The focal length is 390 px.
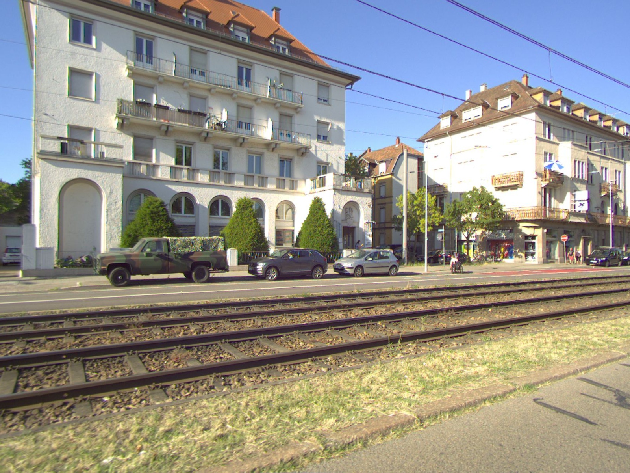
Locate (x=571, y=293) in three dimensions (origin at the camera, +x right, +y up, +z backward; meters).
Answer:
(7.85, -1.69, -12.28)

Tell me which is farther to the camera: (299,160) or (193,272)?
(299,160)

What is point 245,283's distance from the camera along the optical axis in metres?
15.6

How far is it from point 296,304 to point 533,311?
502 cm

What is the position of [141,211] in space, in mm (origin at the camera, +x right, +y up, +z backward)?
(-9524, 1315, -20871)

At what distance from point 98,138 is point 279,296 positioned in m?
20.3

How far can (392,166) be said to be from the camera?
58.7 meters

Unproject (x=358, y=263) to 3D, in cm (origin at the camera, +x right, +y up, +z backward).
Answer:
(239, -147, -2200)

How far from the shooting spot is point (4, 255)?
29627 mm

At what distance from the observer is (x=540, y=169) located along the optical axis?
138 feet

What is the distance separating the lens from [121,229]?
20.7 meters

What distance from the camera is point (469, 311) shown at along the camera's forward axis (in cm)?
902

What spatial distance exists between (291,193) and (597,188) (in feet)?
133

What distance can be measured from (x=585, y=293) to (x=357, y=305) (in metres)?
8.34

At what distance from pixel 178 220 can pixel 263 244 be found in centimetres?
702

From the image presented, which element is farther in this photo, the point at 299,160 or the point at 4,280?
the point at 299,160

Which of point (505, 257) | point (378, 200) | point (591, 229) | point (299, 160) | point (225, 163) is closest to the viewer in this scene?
point (225, 163)

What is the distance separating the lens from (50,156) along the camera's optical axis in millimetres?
19325

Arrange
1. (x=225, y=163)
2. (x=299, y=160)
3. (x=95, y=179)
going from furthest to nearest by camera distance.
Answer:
(x=299, y=160) → (x=225, y=163) → (x=95, y=179)

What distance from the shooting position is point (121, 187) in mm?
24628

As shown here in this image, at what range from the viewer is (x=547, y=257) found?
43.6m

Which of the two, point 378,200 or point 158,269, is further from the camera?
point 378,200

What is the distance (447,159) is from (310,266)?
35.8 m
